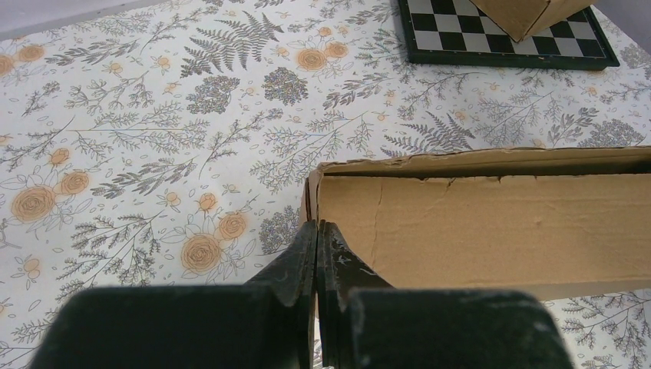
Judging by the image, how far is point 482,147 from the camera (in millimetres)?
417

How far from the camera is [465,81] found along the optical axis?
46.1 centimetres

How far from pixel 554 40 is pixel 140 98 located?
581mm

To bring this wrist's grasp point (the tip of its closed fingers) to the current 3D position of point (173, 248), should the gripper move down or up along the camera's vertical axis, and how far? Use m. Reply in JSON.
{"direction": "down", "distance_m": 0.042}

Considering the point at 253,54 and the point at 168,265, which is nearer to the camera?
the point at 168,265

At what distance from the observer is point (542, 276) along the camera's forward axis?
16.7cm

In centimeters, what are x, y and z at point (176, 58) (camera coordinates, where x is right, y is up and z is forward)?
(-19.8, 16.9, 42.9)

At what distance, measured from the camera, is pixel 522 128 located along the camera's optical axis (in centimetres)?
43.6

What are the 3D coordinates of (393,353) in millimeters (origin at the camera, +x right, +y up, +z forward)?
(6, -15, 29)

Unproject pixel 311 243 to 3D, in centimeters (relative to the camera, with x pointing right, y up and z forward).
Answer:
(-0.5, -1.8, 11.1)

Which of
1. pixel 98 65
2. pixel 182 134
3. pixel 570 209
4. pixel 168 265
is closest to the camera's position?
pixel 570 209

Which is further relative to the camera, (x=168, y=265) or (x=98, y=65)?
(x=98, y=65)

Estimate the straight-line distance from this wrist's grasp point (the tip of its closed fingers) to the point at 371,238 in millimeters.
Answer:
29

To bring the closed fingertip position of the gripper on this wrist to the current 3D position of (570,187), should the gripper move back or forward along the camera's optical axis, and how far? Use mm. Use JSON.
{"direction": "forward", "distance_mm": 37}

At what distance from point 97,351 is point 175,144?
0.388 meters

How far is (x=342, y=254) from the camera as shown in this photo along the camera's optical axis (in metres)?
0.101

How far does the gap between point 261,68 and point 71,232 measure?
286 millimetres

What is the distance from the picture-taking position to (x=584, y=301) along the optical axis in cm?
34.9

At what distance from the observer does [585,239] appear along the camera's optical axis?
17.5cm

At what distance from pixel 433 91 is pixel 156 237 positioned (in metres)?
0.383

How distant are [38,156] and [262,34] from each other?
30.6 cm

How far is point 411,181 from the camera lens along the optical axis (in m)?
0.180

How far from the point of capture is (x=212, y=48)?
1.448 ft

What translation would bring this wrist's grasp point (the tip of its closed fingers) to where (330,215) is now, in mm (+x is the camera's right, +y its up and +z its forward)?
(4, 5, 18)

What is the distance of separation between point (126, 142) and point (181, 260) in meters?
0.157

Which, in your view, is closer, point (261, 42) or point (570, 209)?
point (570, 209)

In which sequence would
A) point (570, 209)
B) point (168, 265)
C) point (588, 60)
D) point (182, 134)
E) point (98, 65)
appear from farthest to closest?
point (588, 60)
point (98, 65)
point (182, 134)
point (168, 265)
point (570, 209)
